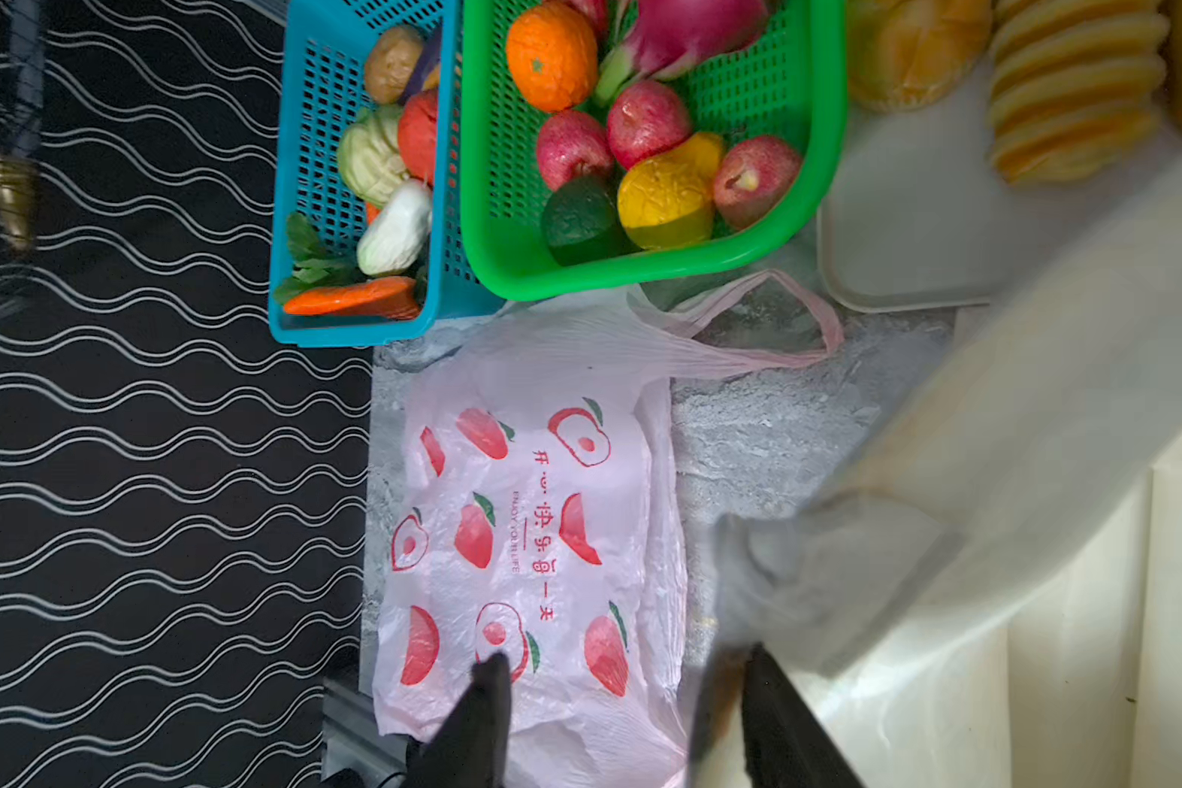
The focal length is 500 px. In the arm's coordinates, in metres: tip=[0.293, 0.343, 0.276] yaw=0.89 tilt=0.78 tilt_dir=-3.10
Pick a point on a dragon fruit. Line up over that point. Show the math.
Dragon fruit: pixel (705, 0)
Spot straight below the gripper: (851, 512)
Error right in the picture ~ -0.055 m
Error up in the picture ~ 0.285 m
Picture right, in the arm's axes = (cos(yaw), sin(yaw)) = (cos(0.89), sin(0.89)) = (0.629, 0.777)
Picture up, in the arm's axes = (-sin(yaw), cos(yaw)) = (-0.777, 0.629)
Move = error right * picture right + error up * picture up = -0.055 * (0.629, 0.777) + 0.285 * (-0.777, 0.629) = (-0.256, 0.137) m
New position = tip + move = (0.293, 0.343) + (-0.256, 0.137) = (0.037, 0.480) m
Length of the move = sqrt((-0.256)**2 + 0.137**2) = 0.290 m
Lined up before moving (within 0.02 m)? 0.290 >= 0.02, so no
